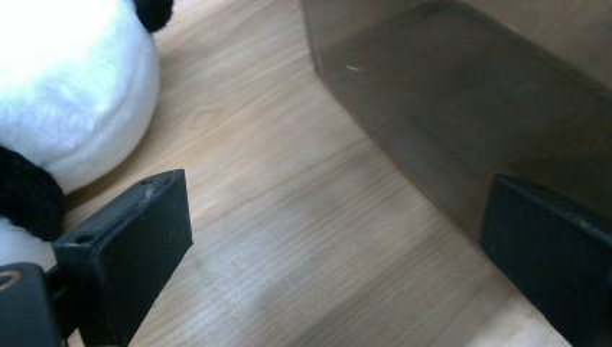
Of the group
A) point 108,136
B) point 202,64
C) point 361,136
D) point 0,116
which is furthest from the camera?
point 202,64

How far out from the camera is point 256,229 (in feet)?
0.483

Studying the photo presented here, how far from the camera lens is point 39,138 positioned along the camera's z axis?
11.0 cm

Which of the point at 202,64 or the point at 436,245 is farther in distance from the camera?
the point at 202,64

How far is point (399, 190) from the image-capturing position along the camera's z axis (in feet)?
0.498

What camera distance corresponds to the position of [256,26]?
22.3cm

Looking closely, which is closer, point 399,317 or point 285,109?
point 399,317

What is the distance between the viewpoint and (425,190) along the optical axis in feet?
0.493

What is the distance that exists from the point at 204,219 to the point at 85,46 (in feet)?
0.277

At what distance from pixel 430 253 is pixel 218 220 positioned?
0.098 meters

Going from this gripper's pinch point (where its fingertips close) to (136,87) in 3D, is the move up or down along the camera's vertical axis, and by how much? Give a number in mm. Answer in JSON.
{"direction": "up", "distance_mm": 44}

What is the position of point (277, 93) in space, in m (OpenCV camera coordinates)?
(-0.017, -0.049, 0.189)

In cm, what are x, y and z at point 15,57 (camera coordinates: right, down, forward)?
(-9.5, -3.8, 10.2)

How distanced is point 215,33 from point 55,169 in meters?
0.145

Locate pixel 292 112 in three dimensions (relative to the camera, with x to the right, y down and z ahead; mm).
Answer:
(-8, -36, 181)

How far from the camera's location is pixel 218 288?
135 millimetres

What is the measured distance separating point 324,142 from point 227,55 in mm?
97

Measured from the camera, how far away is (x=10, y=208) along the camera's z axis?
0.324ft

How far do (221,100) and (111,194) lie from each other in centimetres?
7.9

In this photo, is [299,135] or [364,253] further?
[299,135]

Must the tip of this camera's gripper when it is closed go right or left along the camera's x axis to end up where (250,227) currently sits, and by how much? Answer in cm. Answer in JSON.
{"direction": "left", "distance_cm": 3.6}

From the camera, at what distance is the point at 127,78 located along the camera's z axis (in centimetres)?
12.7

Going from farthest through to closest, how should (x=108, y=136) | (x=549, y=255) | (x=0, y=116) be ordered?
(x=108, y=136)
(x=0, y=116)
(x=549, y=255)

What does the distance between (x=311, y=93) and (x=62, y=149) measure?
4.89 inches

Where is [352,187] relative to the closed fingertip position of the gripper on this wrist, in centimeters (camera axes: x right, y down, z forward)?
(1.3, -0.1, 4.1)

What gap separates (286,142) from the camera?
171 mm

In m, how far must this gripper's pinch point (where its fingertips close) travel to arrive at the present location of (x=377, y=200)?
0.044
